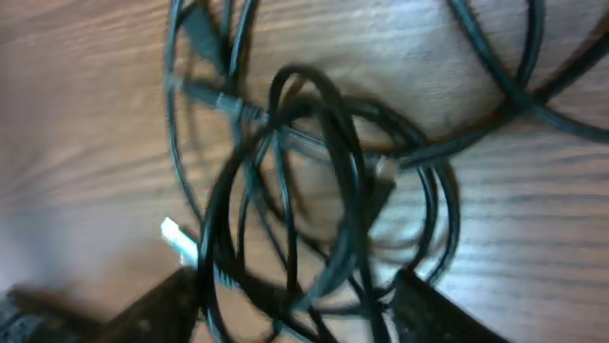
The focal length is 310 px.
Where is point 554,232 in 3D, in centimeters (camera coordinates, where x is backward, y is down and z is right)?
(-12.4, 2.5, 10.3)

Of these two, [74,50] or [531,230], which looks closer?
[531,230]

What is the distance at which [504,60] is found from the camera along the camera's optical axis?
0.111 metres

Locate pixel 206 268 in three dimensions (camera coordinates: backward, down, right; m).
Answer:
(-0.092, 0.029, -0.028)

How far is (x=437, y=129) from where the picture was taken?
0.422 feet

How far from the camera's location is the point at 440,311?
6.7 centimetres

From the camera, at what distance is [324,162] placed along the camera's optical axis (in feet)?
0.512

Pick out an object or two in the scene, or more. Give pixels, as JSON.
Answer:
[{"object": "silver-tipped plug", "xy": [176, 239]}, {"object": "cables", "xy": [324, 191]}]

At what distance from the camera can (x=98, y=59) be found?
0.640ft

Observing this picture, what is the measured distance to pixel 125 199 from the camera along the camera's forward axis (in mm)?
240

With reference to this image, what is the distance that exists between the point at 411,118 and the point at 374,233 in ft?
0.205

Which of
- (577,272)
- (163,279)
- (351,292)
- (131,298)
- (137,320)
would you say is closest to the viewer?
(137,320)

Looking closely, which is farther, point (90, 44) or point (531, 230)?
point (90, 44)

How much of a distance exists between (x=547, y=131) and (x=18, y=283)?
0.583 metres

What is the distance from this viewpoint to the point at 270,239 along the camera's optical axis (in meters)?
0.191

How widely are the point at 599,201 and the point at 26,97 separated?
1.188 feet

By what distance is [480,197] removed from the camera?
131 mm

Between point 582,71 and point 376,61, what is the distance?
0.069m
